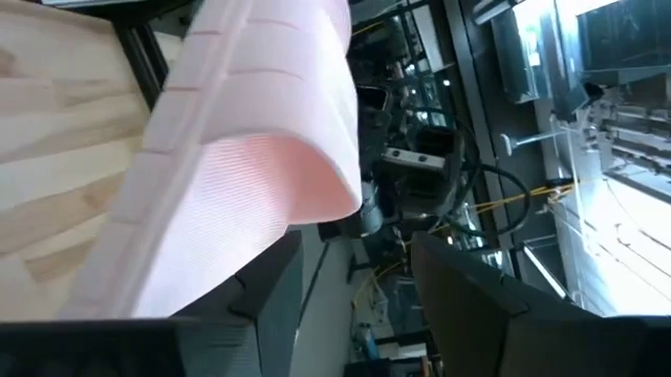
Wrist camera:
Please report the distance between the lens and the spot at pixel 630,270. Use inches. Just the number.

131.4

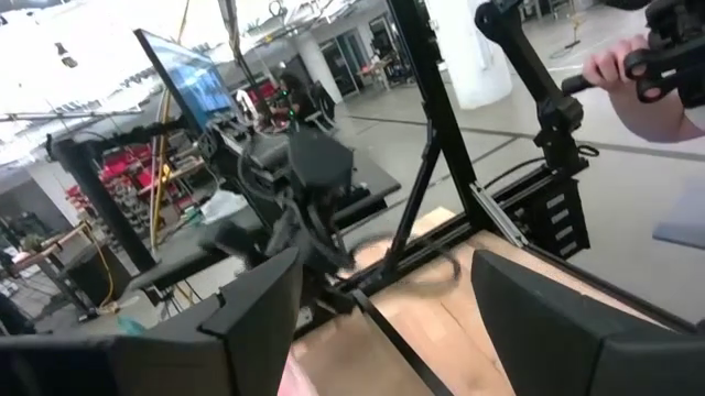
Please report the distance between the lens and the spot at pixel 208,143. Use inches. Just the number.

23.0

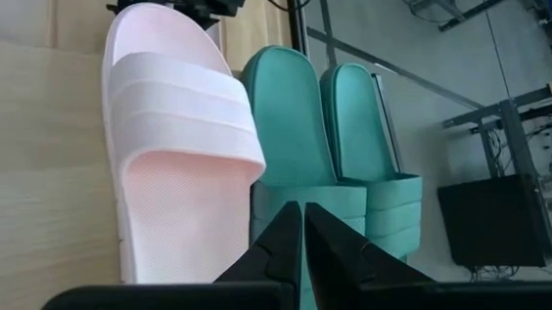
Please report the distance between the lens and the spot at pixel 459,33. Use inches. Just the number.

141.6

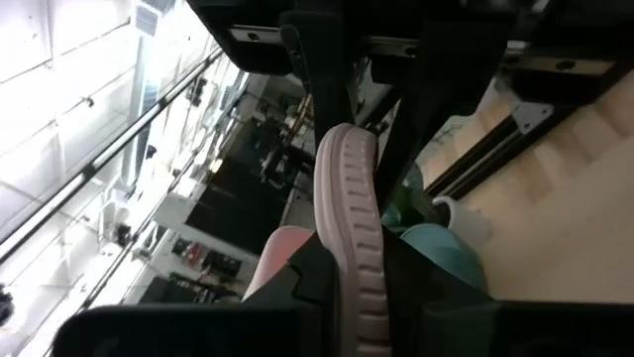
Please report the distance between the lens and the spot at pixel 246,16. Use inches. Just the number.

5.8

